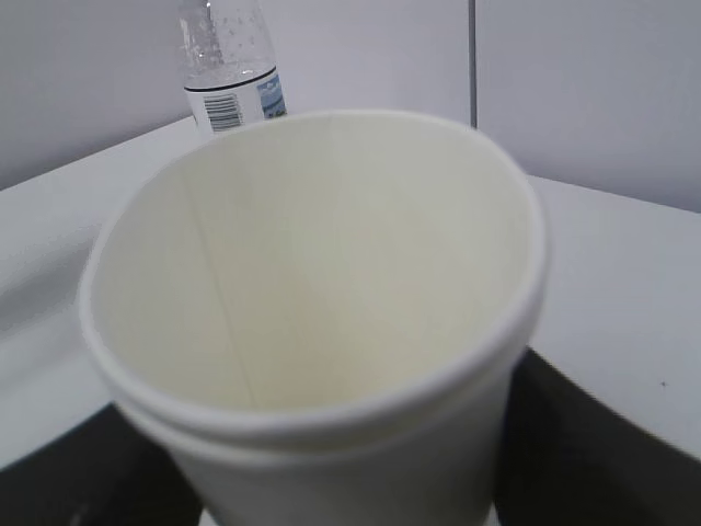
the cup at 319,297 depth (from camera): 0.133 metres
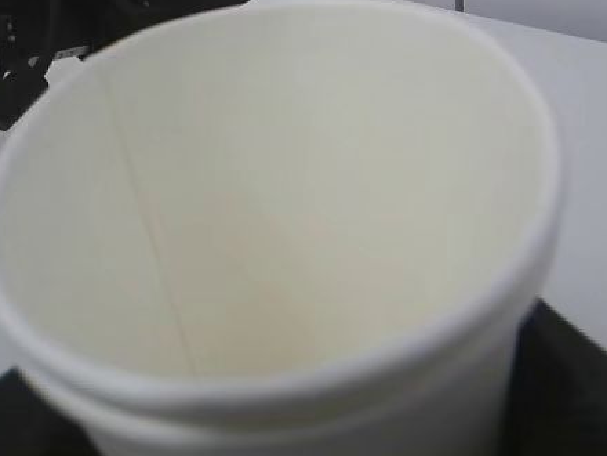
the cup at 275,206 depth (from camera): 0.130 metres
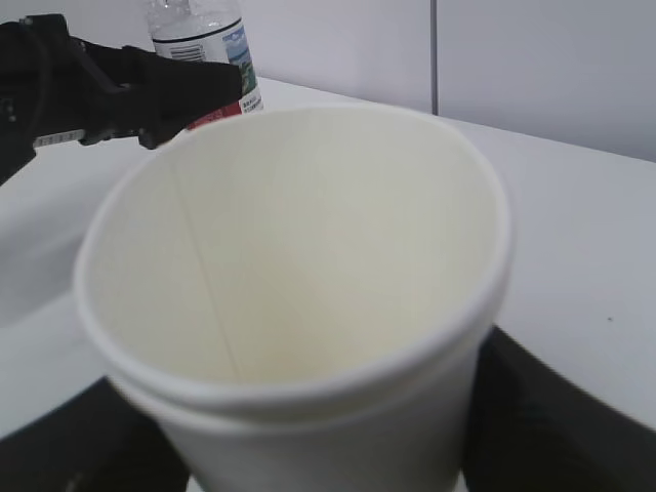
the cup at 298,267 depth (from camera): 0.131 metres
